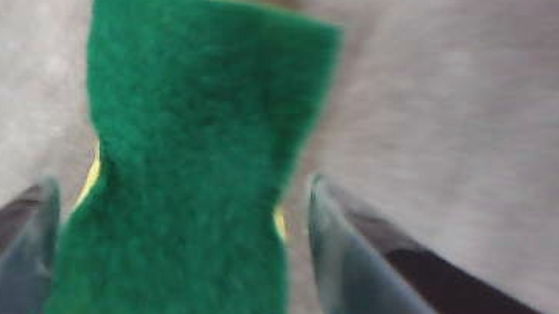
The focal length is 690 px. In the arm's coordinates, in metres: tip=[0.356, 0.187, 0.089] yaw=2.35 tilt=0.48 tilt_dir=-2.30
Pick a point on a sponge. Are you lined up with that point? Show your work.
Sponge: pixel (209, 83)
Spot straight below the gripper: (189, 181)
Error right in the image: about 0.005 m
Error up in the image: about 0.025 m
Image right, in the arm's axes = (cos(yaw), sin(yaw)) = (cos(2.35), sin(2.35)) = (-0.703, 0.711)
Image up, in the arm's axes = (-sin(yaw), cos(yaw)) = (-0.711, -0.703)
Move = error right * image right + error up * image up = 0.005 * (-0.703, 0.711) + 0.025 * (-0.711, -0.703) = (-0.021, -0.014) m
New position = tip + move = (0.356, 0.187) + (-0.021, -0.014) = (0.335, 0.173) m
Length of the move = sqrt((-0.021)^2 + (-0.014)^2) = 0.025 m
Lined up (within 0.02 m)? 0.025 >= 0.02, so no
